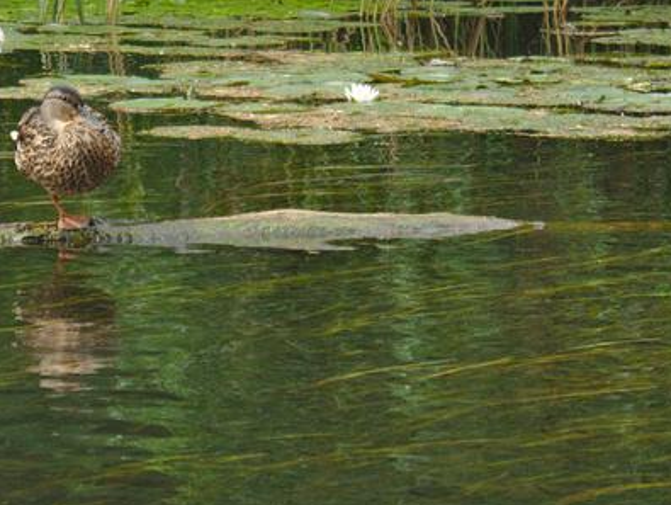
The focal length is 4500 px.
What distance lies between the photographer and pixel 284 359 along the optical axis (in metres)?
8.79

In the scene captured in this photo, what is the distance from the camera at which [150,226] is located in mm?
10953

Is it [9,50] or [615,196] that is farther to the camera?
[9,50]

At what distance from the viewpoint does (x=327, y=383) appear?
8.45 metres

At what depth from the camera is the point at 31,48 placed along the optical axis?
18701 mm

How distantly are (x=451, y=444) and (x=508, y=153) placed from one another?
20.2 ft

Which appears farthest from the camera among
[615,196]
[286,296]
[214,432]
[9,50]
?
[9,50]

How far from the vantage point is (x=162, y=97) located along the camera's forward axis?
15.6 meters

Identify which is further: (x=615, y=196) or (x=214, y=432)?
(x=615, y=196)

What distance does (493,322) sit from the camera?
30.5 feet

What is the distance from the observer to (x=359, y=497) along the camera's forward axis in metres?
7.03

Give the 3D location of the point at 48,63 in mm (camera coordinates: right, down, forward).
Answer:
(-1145, -752, 17923)

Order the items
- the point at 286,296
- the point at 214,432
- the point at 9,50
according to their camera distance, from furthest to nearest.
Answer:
the point at 9,50 > the point at 286,296 > the point at 214,432

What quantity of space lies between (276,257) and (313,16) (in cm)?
930

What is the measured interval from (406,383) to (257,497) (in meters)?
1.43

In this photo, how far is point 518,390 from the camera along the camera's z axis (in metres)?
8.32

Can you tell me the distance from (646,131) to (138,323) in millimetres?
4854

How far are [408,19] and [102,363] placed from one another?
1170 cm

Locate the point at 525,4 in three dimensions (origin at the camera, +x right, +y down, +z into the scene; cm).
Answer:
(90, -117, 2130)

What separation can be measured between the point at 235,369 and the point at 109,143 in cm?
250

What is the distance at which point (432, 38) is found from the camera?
1936 cm

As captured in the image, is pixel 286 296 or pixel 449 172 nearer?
pixel 286 296

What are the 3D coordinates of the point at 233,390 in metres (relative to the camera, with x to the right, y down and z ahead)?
(-0.19, 0.26, 8.35)
